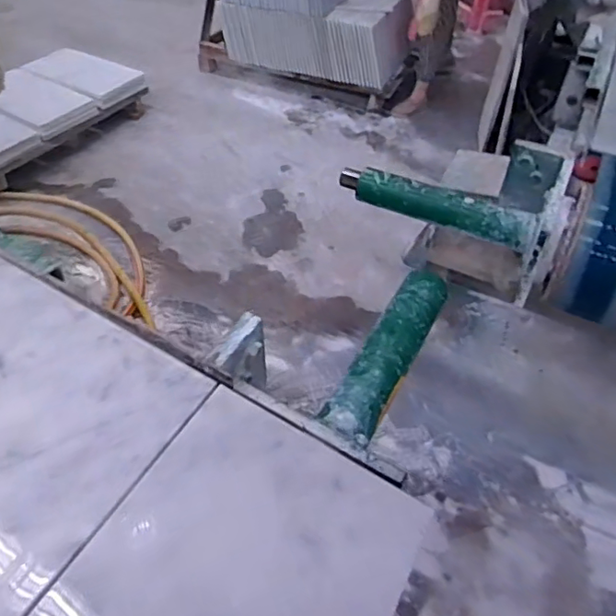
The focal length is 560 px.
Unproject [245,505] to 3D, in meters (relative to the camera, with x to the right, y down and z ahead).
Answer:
(-0.075, 0.217, 0.678)

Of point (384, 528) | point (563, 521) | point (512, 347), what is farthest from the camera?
point (512, 347)

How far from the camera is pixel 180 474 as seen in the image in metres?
0.70

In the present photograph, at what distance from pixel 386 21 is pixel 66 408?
96.99 inches

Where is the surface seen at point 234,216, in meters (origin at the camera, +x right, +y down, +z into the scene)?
(-0.300, -0.374, 2.184)

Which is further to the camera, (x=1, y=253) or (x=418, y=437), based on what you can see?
(x=418, y=437)

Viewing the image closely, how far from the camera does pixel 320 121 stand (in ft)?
9.06

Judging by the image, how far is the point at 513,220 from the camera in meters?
1.26

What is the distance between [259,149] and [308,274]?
0.79 meters

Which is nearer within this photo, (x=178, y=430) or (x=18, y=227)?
(x=178, y=430)

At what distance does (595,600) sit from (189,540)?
109.9 centimetres

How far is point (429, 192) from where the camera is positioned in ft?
4.28

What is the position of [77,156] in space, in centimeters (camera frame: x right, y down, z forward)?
(-113.7, -74.7, 259.1)

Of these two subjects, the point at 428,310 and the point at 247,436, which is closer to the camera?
the point at 247,436

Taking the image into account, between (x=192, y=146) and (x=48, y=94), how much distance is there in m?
0.68

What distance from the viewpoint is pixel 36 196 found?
211.1 centimetres

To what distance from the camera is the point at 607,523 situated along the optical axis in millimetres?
1505

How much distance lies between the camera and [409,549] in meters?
0.66

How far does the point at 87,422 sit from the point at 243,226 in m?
1.48

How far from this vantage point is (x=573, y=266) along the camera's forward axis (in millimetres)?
1180

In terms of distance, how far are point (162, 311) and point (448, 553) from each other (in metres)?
1.09

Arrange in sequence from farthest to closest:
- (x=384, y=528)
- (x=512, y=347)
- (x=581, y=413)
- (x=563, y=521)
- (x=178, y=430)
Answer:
(x=512, y=347) > (x=581, y=413) > (x=563, y=521) > (x=178, y=430) > (x=384, y=528)

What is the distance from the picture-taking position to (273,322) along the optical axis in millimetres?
1857
